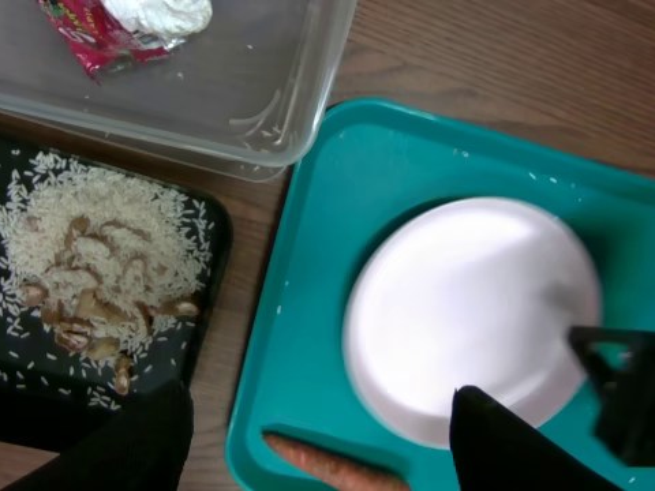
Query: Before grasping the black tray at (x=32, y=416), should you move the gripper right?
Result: No.
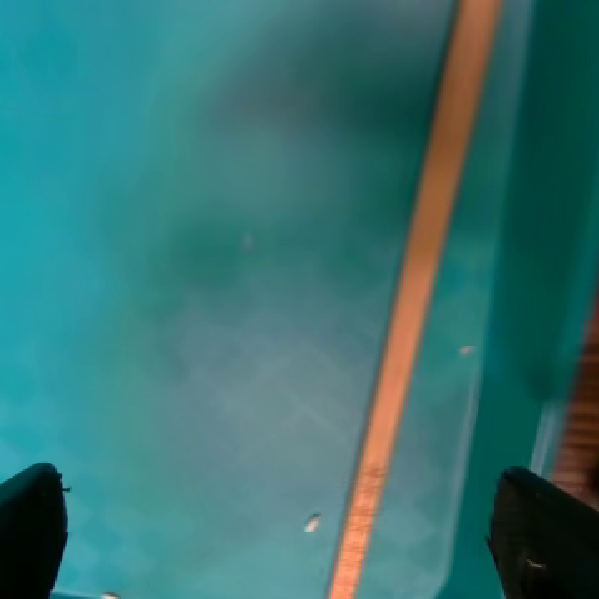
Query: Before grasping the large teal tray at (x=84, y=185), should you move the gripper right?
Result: No.
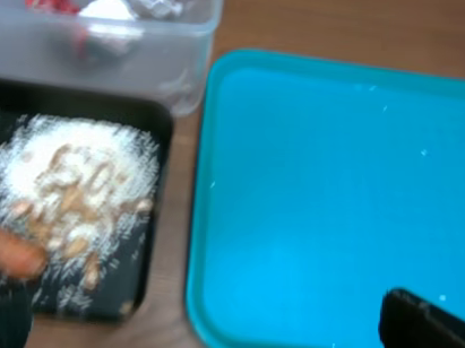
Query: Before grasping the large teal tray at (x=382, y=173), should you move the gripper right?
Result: Yes.
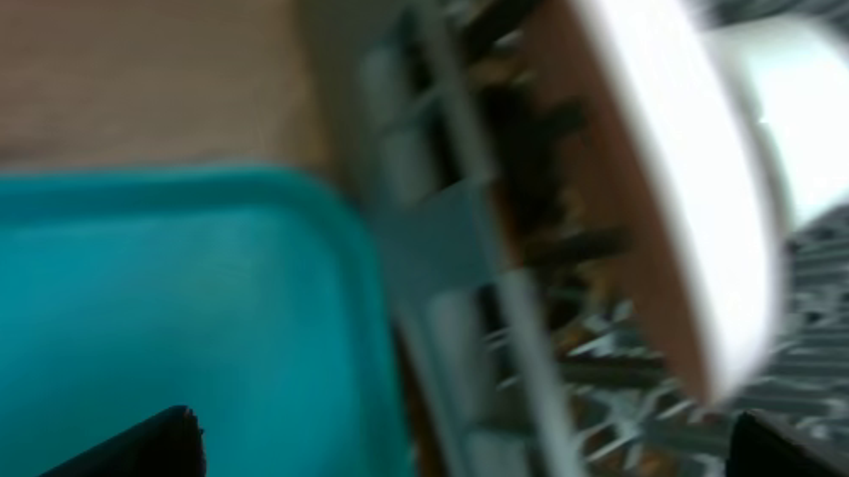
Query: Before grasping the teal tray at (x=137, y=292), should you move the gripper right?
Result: No.
